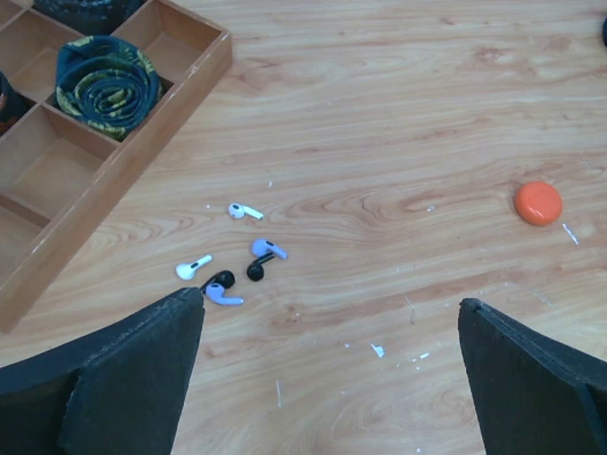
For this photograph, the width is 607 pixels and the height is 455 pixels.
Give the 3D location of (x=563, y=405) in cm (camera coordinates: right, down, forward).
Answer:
(4.7, 3.2, 7.7)

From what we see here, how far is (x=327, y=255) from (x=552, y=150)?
305 millimetres

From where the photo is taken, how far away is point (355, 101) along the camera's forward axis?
51.4 cm

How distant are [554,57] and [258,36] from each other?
1.273 ft

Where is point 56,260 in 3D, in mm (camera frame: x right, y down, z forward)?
(-204, 28, 382)

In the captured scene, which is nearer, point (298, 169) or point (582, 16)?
point (298, 169)

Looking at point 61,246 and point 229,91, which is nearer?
point 61,246

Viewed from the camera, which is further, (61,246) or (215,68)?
(215,68)

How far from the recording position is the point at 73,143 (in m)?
0.442

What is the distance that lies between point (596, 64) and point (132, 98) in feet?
1.912

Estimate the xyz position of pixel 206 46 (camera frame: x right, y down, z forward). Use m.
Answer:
(-0.105, -0.196, 0.504)

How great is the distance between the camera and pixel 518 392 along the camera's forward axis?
9.6cm

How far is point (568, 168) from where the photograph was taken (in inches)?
19.87

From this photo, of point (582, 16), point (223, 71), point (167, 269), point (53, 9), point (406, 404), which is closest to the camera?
point (406, 404)

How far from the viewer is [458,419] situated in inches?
14.49

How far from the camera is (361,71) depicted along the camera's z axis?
0.537 metres

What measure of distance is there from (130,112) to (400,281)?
0.293 meters

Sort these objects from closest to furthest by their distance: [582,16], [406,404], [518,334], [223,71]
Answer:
1. [518,334]
2. [406,404]
3. [223,71]
4. [582,16]

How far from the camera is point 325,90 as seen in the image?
516mm

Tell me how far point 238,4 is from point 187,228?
12.12 inches

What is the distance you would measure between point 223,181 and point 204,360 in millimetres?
173

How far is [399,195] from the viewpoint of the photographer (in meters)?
0.464

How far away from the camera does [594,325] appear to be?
41.9cm
